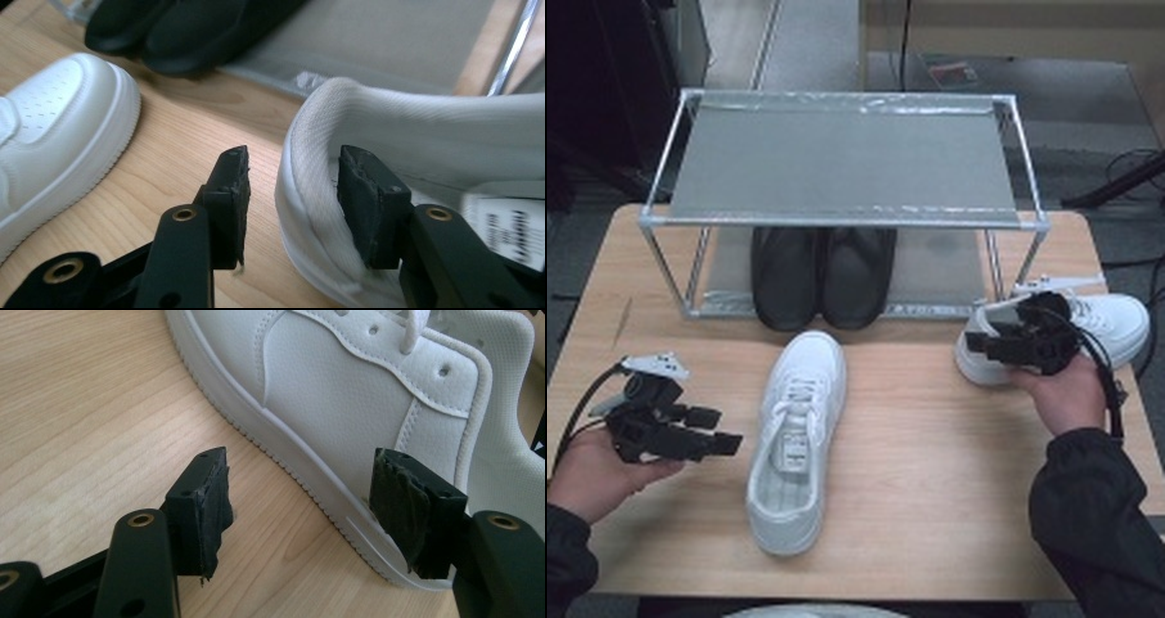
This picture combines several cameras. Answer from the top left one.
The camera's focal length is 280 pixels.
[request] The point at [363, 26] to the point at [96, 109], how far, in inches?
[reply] Just about 8.9 inches.
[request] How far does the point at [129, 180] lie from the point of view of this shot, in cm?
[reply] Depth: 22.5 centimetres.
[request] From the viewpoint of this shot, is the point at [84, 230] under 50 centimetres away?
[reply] Yes.
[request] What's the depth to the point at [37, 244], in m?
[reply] It's 0.218 metres away.
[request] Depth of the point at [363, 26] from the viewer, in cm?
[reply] Maybe 23.8 centimetres.
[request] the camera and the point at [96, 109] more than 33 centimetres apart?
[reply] No.
